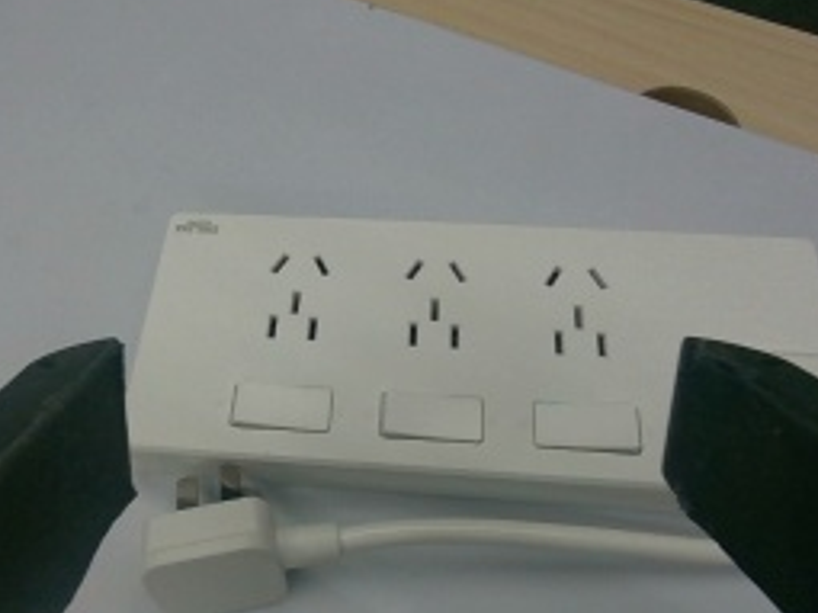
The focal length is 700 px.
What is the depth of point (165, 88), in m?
0.307
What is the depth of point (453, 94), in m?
0.293
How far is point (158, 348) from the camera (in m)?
0.219
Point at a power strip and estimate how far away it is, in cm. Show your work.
Location: (441, 357)
Edge pixels: (482, 495), (495, 226)
Size in the image = sqrt((495 - 482)**2 + (495 - 226)**2) = 269 px
Real size ~ 8.7 cm
Depth = focal length * real size / size in the image = 700 * 8.7 / 269 = 22.6 cm
